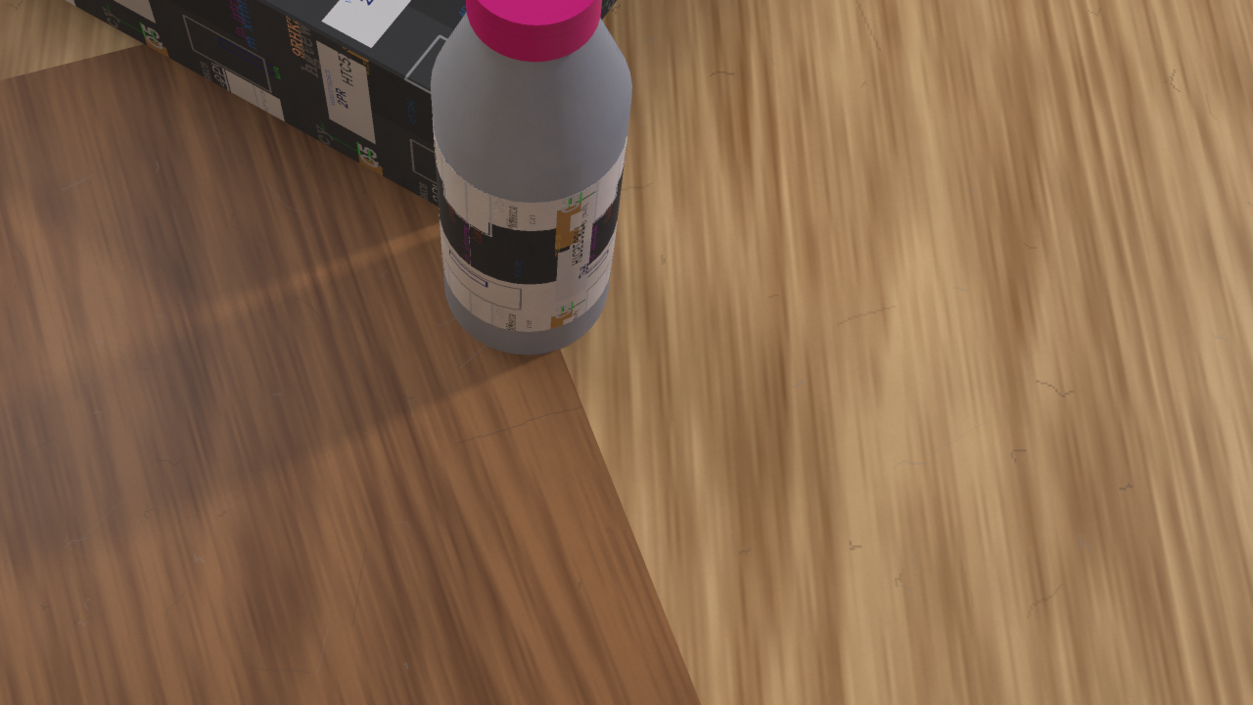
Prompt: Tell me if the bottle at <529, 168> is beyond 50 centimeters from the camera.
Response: No.

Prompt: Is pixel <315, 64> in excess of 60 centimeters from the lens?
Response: No.

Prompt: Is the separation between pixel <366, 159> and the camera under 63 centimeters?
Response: Yes.

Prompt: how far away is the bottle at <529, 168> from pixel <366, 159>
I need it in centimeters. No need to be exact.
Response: 12

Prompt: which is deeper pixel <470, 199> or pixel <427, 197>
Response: pixel <427, 197>

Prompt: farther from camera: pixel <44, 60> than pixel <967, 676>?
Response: Yes.

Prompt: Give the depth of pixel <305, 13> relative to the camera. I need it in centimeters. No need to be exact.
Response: 44

